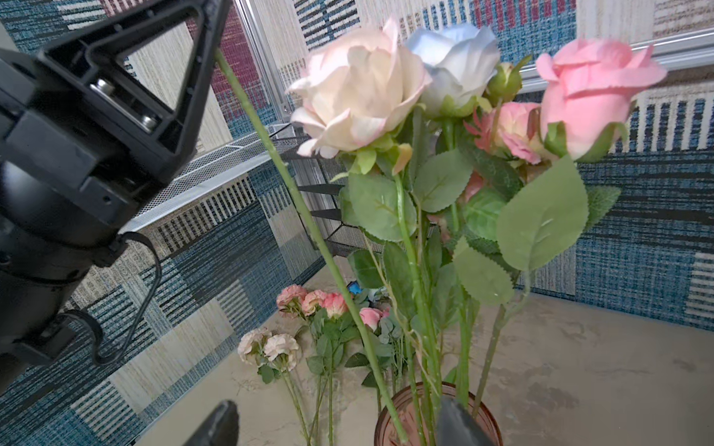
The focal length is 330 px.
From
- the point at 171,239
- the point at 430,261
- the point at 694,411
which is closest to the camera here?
the point at 430,261

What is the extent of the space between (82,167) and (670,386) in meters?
0.664

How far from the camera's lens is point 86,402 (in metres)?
0.618

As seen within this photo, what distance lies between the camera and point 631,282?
56.6 centimetres

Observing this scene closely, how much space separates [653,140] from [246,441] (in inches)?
29.52

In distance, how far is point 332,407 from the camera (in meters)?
0.560

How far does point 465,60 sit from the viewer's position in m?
0.215

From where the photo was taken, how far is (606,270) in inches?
22.96

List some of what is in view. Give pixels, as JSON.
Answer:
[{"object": "stem", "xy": [303, 209]}]

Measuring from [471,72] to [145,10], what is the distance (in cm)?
18.4

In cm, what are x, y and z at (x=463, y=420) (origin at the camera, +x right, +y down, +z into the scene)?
(2.6, 4.6, 8.3)

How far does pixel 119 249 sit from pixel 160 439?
24.19 inches

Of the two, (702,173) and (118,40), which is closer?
(118,40)

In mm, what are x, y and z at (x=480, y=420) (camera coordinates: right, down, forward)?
(105, 158, 284)

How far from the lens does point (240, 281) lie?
2.775 feet

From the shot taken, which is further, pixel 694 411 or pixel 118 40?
pixel 694 411

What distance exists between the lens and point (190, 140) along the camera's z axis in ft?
0.552

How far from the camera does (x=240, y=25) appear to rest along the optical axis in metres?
0.792
